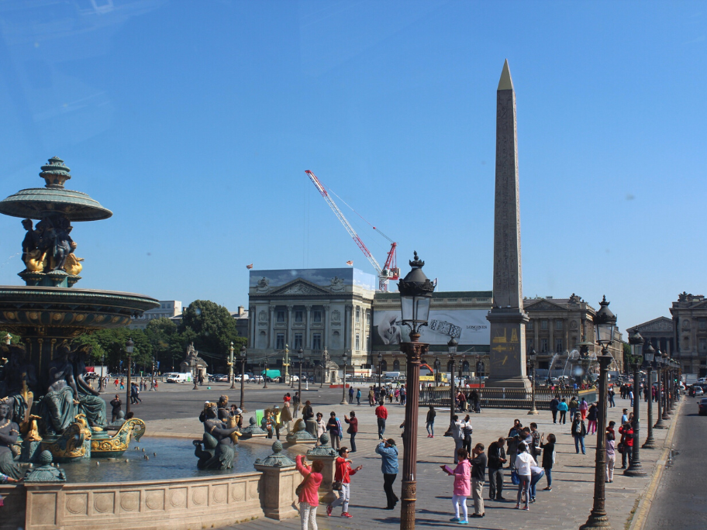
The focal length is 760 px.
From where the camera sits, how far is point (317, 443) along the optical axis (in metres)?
16.7

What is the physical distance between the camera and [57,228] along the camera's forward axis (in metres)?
16.1

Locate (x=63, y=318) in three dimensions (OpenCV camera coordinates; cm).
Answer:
(-556, 102, 1472)

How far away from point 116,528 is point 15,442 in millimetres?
3081

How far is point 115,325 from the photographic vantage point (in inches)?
622

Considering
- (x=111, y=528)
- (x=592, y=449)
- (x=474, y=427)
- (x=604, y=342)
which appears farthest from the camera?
(x=474, y=427)

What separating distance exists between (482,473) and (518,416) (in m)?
25.0

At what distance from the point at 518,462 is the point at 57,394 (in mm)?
8777

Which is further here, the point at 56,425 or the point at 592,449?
the point at 592,449

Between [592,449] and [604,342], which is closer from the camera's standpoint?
[604,342]

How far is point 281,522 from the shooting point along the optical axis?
11.8 metres

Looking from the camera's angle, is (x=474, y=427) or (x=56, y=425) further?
(x=474, y=427)

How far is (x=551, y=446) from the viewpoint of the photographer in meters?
16.0

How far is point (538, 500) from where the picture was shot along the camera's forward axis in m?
15.0

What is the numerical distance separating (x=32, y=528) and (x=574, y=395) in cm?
3493

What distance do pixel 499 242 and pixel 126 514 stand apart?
32737 millimetres

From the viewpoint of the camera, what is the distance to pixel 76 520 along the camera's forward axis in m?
10.2

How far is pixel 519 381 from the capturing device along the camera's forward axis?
1712 inches

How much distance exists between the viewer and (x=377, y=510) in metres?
13.6

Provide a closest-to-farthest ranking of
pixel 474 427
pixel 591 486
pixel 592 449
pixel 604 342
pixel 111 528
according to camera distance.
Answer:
pixel 111 528 < pixel 604 342 < pixel 591 486 < pixel 592 449 < pixel 474 427

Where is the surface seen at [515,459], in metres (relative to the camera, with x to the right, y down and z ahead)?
(3.22, 3.88, 15.17)

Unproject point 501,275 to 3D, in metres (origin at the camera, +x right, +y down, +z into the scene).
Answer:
(8.01, 0.57, 41.33)

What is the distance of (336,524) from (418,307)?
526cm
